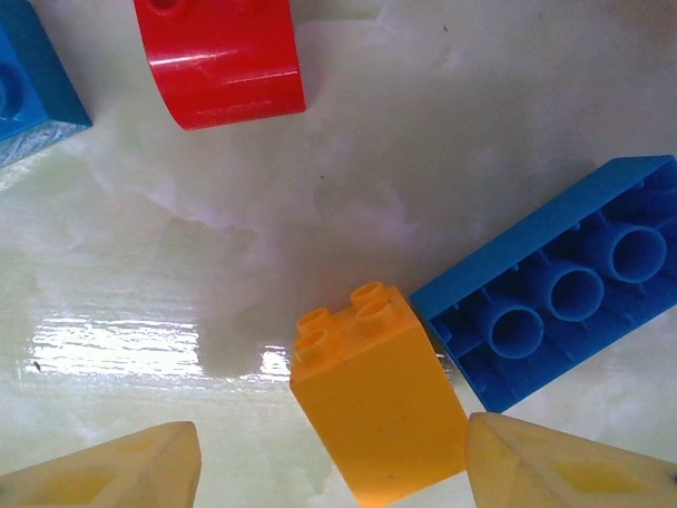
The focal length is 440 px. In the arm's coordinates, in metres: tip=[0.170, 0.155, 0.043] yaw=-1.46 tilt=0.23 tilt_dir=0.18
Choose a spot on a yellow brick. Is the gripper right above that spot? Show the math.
Yellow brick: at (371, 387)
Going straight down, the gripper lands at: (332, 428)
Error right in the picture ≈ 0.008 m
Error up in the picture ≈ 0.009 m
Picture right, in the arm's axes = (cos(yaw), sin(yaw)) = (cos(-1.46), sin(-1.46)) = (0.111, -0.994)
Picture up, in the arm's axes = (-sin(yaw), cos(yaw)) = (0.994, 0.111)
Move = error right × picture right + error up × picture up = 0.008 × (0.111, -0.994) + 0.009 × (0.994, 0.111) = (0.010, -0.007) m
Target = tip + move = (0.170, 0.155) + (0.010, -0.007) = (0.180, 0.148) m
Distance to move = √(0.010² + (-0.007)²) = 0.012 m
Lined up (within 0.02 m)? 0.012 < 0.02, so yes
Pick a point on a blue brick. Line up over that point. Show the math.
Blue brick: at (579, 273)
Going straight down, the gripper lands at: (332, 428)
Error right in the picture ≈ 0.059 m
Error up in the picture ≈ 0.031 m
Picture right, in the arm's axes = (cos(yaw), sin(yaw)) = (cos(-1.46), sin(-1.46)) = (0.111, -0.994)
Picture up, in the arm's axes = (-sin(yaw), cos(yaw)) = (0.994, 0.111)
Move = error right × picture right + error up × picture up = 0.059 × (0.111, -0.994) + 0.031 × (0.994, 0.111) = (0.037, -0.055) m
Target = tip + move = (0.170, 0.155) + (0.037, -0.055) = (0.207, 0.100) m
Distance to move = √(0.037² + (-0.055)²) = 0.066 m
Lined up before the move (within 0.02 m)? 0.066 ≥ 0.02, so no
